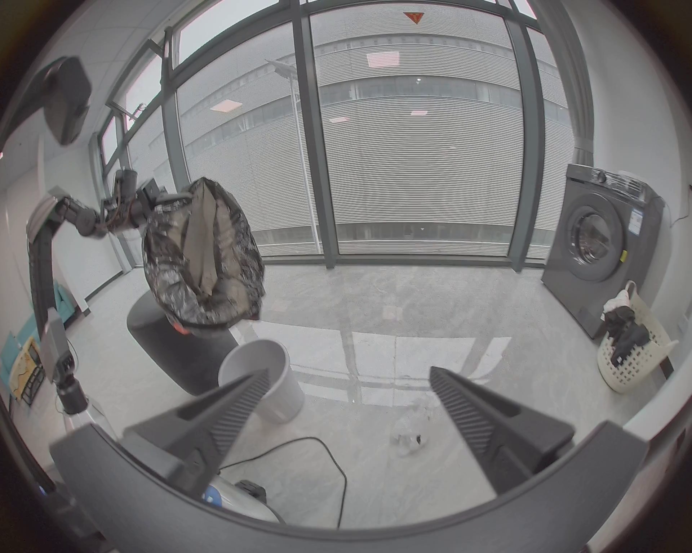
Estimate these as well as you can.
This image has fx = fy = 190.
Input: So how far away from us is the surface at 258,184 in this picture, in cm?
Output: 132.9
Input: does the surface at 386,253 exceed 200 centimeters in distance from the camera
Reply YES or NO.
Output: NO.
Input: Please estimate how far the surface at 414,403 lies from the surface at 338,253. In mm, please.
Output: 1201
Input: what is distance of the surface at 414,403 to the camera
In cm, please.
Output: 54.7
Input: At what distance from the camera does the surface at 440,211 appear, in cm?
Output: 118.7
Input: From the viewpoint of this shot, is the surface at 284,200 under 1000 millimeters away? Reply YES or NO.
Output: NO.
